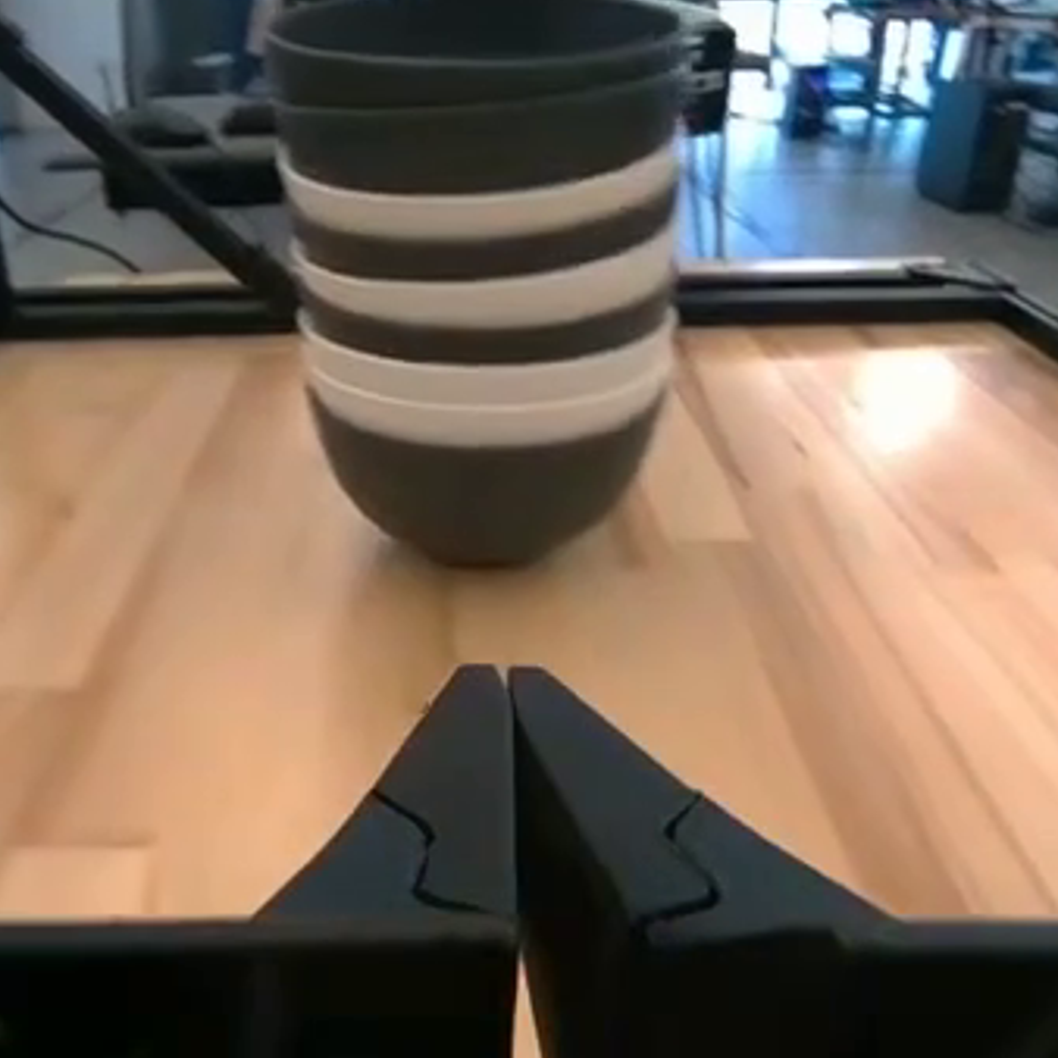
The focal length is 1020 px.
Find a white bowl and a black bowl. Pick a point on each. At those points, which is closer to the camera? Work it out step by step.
White bowl: pixel (571, 292), depth: about 34.5 cm
Black bowl: pixel (486, 508), depth: about 38.7 cm
Depths: 34.5 < 38.7
Closer: white bowl
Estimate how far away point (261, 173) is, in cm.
111.3
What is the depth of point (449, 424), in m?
0.364
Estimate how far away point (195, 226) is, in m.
0.705
